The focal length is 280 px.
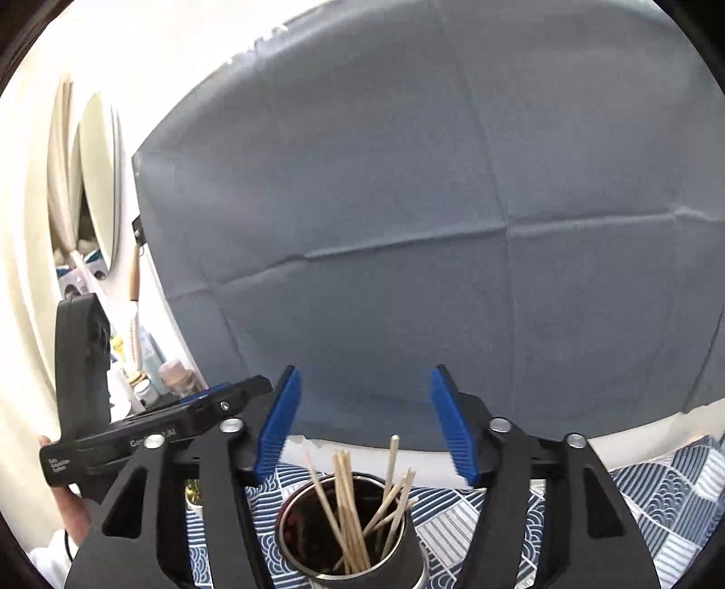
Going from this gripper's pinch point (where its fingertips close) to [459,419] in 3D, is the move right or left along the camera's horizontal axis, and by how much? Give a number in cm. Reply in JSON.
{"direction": "right", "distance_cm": 3.1}

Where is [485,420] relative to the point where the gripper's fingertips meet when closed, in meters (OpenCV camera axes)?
(0.040, 0.002, -0.050)

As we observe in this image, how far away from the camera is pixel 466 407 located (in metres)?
0.086

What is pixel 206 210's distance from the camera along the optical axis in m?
0.329

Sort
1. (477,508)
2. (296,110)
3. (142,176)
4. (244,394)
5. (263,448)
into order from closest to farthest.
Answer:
1. (263,448)
2. (244,394)
3. (296,110)
4. (477,508)
5. (142,176)

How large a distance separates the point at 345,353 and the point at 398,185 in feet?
0.659

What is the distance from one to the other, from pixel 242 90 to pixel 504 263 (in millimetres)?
349

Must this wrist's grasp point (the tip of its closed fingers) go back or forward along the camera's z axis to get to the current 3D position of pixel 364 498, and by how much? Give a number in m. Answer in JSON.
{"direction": "forward", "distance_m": 0.068}

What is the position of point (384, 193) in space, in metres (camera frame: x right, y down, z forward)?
(0.021, -0.099, 0.242)

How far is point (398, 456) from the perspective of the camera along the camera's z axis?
38.0cm

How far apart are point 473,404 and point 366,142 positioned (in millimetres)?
233

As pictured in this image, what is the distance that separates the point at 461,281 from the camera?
0.249 metres

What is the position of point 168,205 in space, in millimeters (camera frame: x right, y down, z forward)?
(-318, -159, 360)

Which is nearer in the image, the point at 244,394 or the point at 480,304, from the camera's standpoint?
the point at 244,394

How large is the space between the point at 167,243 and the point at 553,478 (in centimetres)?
54.5

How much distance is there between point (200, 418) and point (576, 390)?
1.188 ft

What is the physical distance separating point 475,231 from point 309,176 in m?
0.170

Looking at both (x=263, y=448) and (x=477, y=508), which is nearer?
(x=263, y=448)

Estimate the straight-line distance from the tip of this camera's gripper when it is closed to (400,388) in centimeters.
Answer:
21.3

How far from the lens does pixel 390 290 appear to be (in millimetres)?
278

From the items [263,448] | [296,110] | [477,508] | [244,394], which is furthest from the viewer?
[477,508]

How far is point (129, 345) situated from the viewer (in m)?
0.399

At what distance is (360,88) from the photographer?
20.6 cm

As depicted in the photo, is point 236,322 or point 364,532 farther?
point 236,322

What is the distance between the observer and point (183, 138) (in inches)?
11.82

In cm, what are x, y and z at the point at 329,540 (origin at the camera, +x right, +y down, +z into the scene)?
(-3.0, 22.4, 18.9)

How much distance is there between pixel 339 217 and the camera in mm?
266
